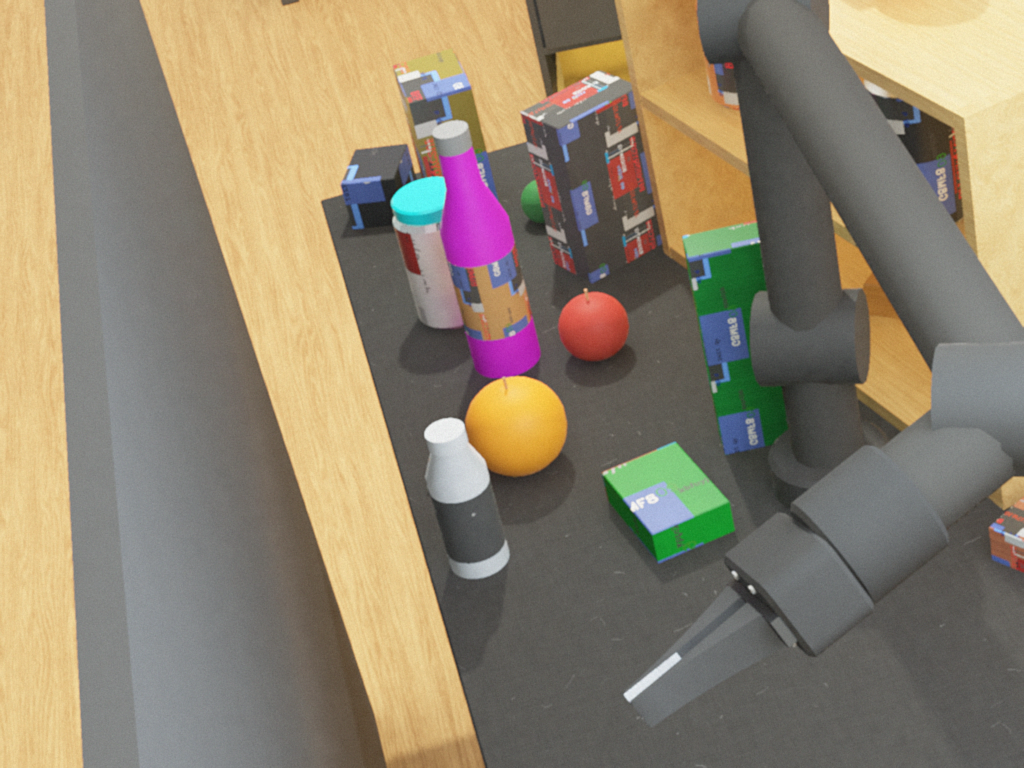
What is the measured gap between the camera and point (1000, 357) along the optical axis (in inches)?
42.85

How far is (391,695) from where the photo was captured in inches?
103.02

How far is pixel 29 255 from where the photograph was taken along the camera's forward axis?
3.80m

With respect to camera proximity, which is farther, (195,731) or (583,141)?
(583,141)

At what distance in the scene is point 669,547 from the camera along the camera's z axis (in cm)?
159.9

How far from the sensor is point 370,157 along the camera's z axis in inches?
84.45

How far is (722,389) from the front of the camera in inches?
65.46

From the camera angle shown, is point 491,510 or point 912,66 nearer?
point 912,66

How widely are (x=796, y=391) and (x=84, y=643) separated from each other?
855mm

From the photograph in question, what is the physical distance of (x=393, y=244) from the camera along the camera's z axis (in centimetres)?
209.7

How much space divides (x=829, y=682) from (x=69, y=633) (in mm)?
1623

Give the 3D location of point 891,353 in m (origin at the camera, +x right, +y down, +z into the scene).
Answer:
(0.312, -0.025, 1.744)

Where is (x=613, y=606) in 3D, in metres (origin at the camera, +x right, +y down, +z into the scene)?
(0.075, 0.165, 1.572)

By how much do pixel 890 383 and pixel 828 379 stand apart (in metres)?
0.18

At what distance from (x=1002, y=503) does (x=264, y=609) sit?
549 millimetres

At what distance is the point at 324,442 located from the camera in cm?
311.0

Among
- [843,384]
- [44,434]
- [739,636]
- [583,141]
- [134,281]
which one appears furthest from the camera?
[44,434]
